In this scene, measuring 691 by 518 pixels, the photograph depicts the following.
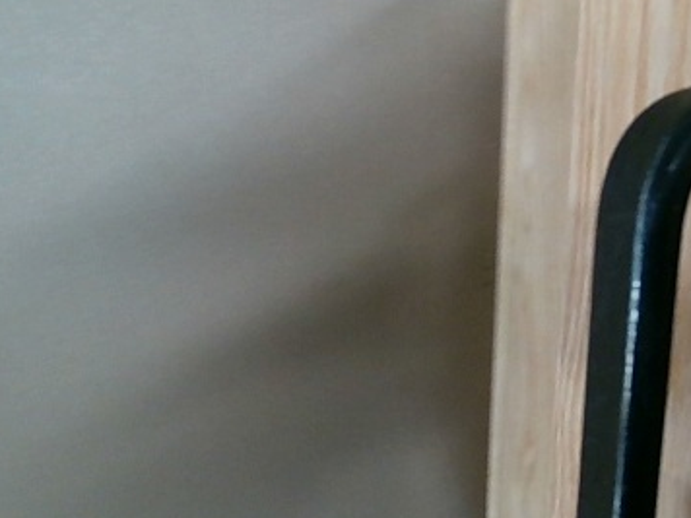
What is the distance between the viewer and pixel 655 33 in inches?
5.75

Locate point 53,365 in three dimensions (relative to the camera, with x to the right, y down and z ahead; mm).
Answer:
(-126, 46, 339)

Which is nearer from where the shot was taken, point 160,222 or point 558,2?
point 558,2

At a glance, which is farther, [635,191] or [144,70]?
[144,70]

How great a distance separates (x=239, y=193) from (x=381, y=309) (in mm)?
86

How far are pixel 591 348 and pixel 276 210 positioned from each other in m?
0.250

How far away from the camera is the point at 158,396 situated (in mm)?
350

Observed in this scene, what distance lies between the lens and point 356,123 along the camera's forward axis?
1.109 feet

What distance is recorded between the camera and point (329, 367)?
14.26 inches

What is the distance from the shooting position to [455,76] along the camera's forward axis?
1.120 ft

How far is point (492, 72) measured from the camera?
1.130ft

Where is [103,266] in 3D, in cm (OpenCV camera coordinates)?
(-10.2, 0.3, 33.3)

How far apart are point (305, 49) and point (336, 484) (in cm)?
20.8

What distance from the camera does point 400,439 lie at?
0.377 meters

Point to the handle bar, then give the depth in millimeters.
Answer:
[618,418], 96 millimeters

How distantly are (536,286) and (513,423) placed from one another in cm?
7.4

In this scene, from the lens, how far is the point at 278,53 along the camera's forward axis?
32.6cm

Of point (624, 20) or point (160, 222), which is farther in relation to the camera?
point (160, 222)
